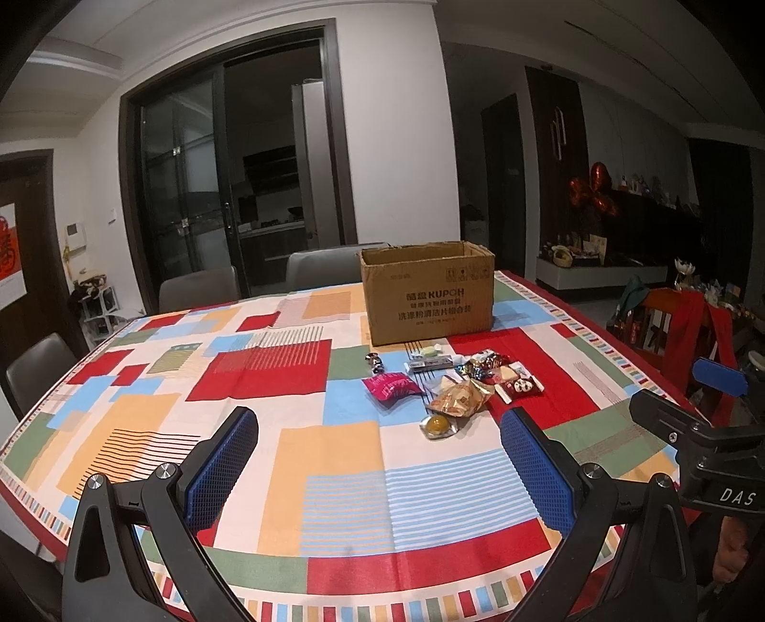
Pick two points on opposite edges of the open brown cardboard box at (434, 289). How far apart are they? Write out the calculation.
Actual size ≈ 23.1 cm
Endpoints: (364, 298), (494, 283)
Size in pixels = √((494 - 364)² + (298 - 283)²) = 131 px
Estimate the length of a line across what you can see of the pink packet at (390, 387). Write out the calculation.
Actual size ≈ 5.9 cm
Endpoints: (370, 395), (412, 380)
Size in pixels = √((412 - 370)² + (395 - 380)²) = 45 px
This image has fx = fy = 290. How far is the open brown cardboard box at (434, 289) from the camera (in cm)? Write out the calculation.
Depth = focal length × actual size / size in pixels = 290 × 23.1 / 131 = 51.1 cm
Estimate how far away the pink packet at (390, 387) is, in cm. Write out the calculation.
Depth = focal length × actual size / size in pixels = 290 × 5.9 / 45 = 38.0 cm
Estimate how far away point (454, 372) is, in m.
0.433
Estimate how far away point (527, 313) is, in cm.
59.5
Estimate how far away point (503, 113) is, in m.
2.387
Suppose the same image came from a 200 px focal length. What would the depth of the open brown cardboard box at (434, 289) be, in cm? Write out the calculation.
Depth = focal length × actual size / size in pixels = 200 × 23.1 / 131 = 35.3 cm
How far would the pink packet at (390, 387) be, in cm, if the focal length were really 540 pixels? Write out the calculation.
Depth = focal length × actual size / size in pixels = 540 × 5.9 / 45 = 70.8 cm
